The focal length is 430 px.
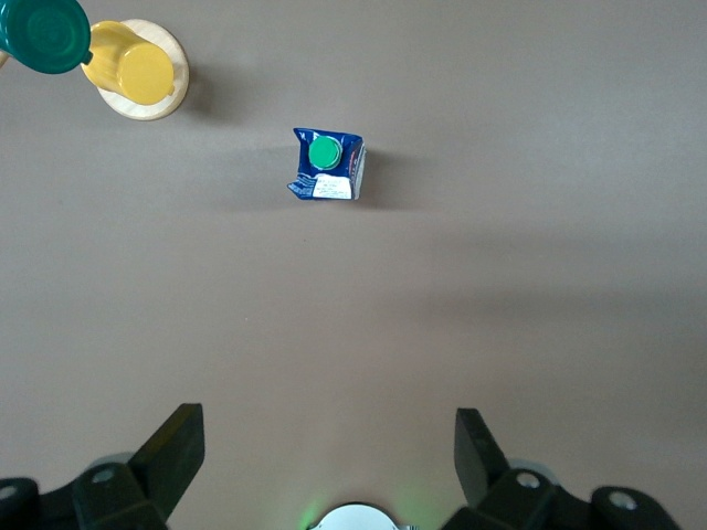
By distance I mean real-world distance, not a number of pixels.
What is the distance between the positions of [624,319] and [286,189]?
1.816ft

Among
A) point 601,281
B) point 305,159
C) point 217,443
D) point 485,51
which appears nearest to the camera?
point 305,159

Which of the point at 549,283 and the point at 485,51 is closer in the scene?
the point at 485,51

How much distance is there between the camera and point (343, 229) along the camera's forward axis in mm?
638

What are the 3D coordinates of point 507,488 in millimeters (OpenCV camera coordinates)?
(36, 53, 102)

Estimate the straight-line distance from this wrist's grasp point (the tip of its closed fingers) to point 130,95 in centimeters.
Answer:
45.4

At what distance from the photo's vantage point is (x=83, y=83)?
1.979ft

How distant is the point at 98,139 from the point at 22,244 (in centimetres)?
20.7

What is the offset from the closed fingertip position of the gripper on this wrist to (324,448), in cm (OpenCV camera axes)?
(-4.4, 23.6, 54.6)

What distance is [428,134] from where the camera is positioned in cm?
60.9

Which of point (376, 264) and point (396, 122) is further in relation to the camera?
point (376, 264)

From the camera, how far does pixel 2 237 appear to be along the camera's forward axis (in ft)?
2.130

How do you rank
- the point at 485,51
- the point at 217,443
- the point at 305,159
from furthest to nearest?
the point at 217,443 → the point at 485,51 → the point at 305,159

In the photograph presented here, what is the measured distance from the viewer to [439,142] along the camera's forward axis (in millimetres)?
612

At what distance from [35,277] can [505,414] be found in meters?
0.775

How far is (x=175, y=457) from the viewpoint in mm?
128

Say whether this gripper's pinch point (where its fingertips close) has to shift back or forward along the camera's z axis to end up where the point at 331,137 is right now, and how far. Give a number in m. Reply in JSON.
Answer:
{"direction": "forward", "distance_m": 0.265}

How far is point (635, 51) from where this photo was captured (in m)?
0.582

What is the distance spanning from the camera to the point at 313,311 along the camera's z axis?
664 millimetres

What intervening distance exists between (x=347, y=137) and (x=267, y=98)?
230 millimetres

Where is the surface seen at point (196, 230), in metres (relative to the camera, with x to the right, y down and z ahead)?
(-0.242, -0.060, 0.643)

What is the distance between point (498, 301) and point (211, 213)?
1.492 feet

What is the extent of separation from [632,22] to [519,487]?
27.42 inches

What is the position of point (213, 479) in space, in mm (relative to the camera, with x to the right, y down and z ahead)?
(-245, 359, 726)

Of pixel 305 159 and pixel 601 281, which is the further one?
pixel 601 281

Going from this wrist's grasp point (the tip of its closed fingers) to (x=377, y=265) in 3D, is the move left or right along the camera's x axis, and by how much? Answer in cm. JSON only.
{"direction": "right", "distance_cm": 4.1}

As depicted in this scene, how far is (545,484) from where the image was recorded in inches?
4.04
